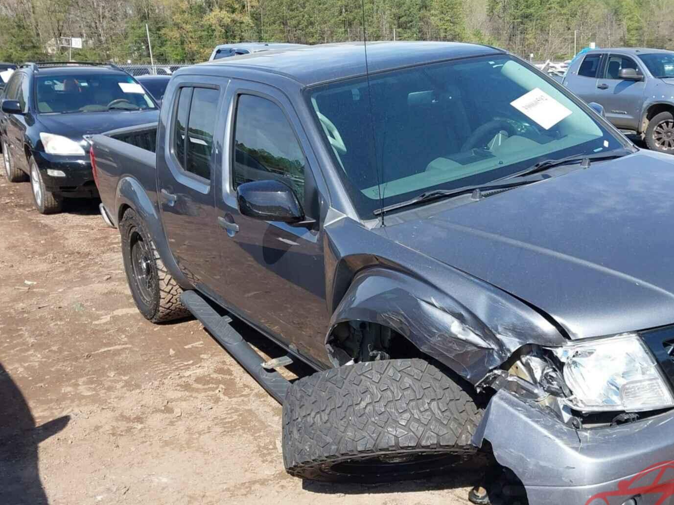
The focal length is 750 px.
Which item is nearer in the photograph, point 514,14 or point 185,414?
point 185,414

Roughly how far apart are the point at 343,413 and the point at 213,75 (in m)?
2.34

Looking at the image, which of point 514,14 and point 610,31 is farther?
point 610,31

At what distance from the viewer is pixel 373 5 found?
3579mm

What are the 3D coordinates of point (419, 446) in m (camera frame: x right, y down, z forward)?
(0.28, 0.65, 2.47)

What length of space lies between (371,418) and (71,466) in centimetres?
202

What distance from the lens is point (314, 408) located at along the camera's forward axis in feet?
9.07

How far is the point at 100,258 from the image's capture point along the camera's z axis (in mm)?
7880

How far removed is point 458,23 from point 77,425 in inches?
386

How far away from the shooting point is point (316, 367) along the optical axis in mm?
3556

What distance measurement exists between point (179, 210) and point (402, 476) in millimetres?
2303

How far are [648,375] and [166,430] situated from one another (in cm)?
278

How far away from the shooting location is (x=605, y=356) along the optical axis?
218cm

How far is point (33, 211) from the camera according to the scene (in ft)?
34.3

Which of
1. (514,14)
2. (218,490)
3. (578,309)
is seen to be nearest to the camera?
(578,309)

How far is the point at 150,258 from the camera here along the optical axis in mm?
5276

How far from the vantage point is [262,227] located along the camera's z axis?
357cm

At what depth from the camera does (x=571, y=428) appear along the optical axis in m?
2.14

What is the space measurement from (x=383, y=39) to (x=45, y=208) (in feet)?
22.2

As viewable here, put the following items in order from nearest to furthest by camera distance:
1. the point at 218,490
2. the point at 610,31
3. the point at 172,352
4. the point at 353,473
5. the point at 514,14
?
the point at 353,473 → the point at 218,490 → the point at 172,352 → the point at 514,14 → the point at 610,31

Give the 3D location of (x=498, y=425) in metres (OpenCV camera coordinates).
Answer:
(0.49, 0.52, 2.23)

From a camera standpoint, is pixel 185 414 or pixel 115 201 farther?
pixel 115 201

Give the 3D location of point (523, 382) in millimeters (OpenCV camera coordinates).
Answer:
(572, 400, 2266)
